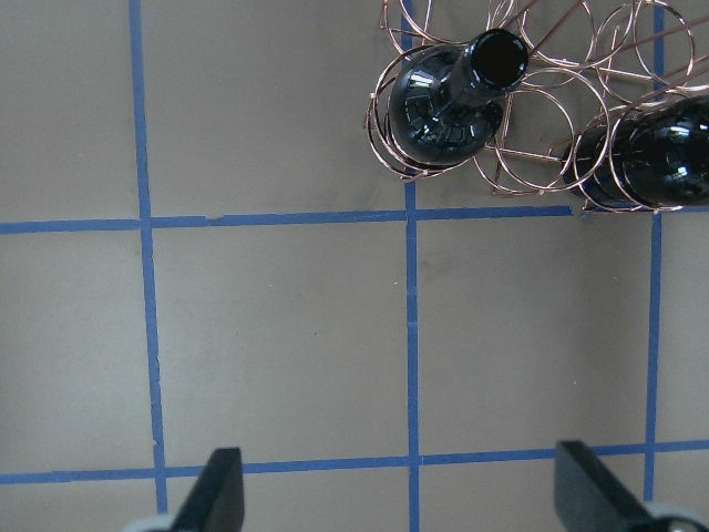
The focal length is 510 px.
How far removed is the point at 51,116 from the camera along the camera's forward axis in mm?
455

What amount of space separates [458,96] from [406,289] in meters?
0.249

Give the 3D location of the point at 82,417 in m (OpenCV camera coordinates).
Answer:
(-0.263, 0.146, 0.482)

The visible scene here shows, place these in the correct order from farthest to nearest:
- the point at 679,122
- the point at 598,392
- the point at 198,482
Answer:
the point at 598,392 > the point at 679,122 > the point at 198,482

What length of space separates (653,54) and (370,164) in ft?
0.936

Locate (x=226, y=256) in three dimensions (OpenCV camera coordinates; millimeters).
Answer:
(-125, -6, 474)

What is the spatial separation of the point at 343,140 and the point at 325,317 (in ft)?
0.544

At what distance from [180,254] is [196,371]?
0.367 ft

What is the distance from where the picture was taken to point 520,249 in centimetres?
48.6

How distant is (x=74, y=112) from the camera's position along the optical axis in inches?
17.96

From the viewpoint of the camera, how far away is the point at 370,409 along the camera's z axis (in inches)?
19.45

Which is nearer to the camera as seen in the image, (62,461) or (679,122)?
(679,122)

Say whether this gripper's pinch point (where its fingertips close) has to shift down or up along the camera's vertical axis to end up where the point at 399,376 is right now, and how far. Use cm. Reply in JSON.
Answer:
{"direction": "down", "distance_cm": 4.9}

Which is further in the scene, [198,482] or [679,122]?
[679,122]

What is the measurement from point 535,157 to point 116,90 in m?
0.385

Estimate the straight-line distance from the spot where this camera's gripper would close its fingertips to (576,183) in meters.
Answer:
0.305

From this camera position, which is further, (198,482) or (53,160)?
(53,160)

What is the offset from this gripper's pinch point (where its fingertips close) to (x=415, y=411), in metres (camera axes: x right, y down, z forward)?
(0.042, 0.084, 0.337)

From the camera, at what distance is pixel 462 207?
480mm

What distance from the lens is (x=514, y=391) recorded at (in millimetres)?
499

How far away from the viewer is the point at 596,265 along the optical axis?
491 millimetres

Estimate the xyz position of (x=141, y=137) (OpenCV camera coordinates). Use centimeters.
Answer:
(-19.8, -11.2, 46.1)

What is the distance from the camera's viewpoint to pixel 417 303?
487 mm

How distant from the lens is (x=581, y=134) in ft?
1.408

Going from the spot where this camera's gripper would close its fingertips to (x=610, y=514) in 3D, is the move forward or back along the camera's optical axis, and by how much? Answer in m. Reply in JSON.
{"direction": "back", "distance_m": 0.047}

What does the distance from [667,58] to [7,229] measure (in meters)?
0.632

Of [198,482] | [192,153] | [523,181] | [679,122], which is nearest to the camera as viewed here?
[198,482]
